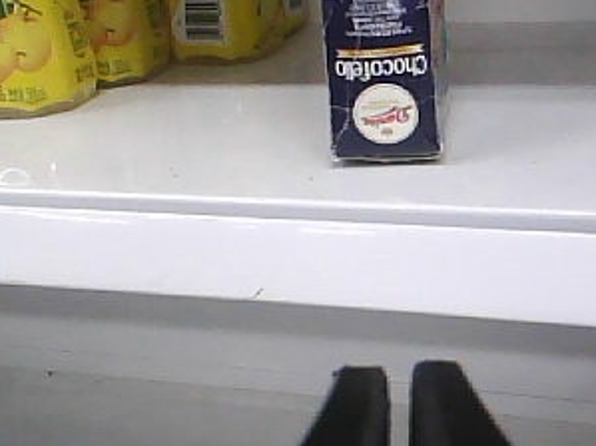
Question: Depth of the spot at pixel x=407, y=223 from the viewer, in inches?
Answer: Approximately 12.7 inches.

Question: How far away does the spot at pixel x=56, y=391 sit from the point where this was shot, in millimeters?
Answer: Approximately 861 millimeters.

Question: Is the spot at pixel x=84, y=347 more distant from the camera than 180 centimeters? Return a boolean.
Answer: False

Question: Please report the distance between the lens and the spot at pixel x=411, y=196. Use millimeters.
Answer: Approximately 331 millimeters.

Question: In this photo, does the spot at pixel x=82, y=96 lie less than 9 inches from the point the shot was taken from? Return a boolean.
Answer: False

